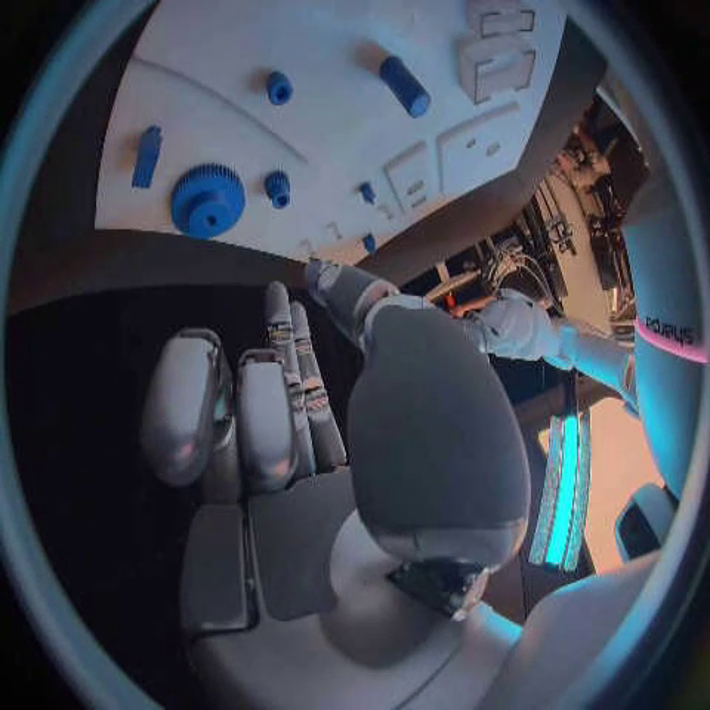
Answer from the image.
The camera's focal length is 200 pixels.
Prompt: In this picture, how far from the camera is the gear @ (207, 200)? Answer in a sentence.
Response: The estimated depth of the gear @ (207, 200) from the camera is 4.2 in.

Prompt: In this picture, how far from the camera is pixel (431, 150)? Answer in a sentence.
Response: The estimated depth of pixel (431, 150) from the camera is 6.6 in.

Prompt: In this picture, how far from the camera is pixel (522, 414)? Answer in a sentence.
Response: The estimated depth of pixel (522, 414) from the camera is 71.2 in.

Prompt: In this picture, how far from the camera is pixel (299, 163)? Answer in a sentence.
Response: The estimated depth of pixel (299, 163) from the camera is 5.6 in.

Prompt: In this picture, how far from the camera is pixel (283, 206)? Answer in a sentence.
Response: The estimated depth of pixel (283, 206) from the camera is 5.9 in.

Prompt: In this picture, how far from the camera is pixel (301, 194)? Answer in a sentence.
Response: The estimated depth of pixel (301, 194) from the camera is 6.9 in.

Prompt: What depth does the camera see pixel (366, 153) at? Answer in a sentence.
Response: Along the camera's viewing axis, pixel (366, 153) is 6.1 in out.

